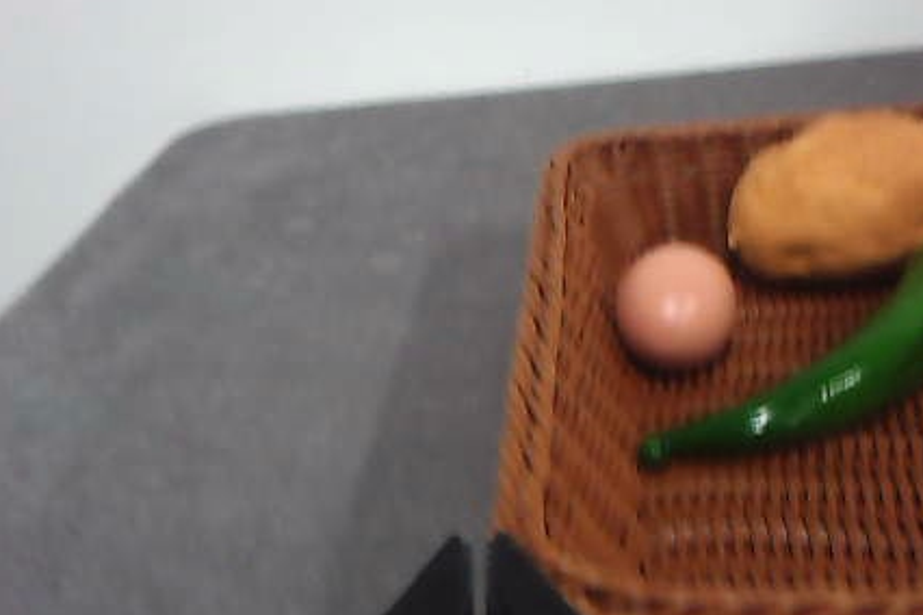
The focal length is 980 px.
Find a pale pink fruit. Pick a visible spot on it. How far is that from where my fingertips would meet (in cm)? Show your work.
Where the fingertips would meet: at (488, 564), depth ≈ 12.3 cm
Pale pink fruit: at (679, 302), depth ≈ 33.9 cm
Forward = object depth - fingertip depth = 33.9 - 12.3 = 21.6 cm
Right of the fingertips ≈ 6.8 cm
Down from the fingertips ≈ -3.9 cm
Straight-line distance = sqrt(forward^2 + right^2 + down^2) = sqrt(21.6^2 + 6.8^2 + (-3.9)^2) = 23.0 cm
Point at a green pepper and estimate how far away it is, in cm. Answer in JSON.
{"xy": [854, 367], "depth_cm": 31.0}
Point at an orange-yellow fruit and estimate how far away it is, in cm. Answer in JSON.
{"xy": [848, 195], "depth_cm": 36.1}
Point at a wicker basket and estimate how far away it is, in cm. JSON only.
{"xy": [577, 525], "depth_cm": 25.1}
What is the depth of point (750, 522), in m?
0.291
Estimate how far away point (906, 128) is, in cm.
37.6
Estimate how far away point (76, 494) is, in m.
0.357
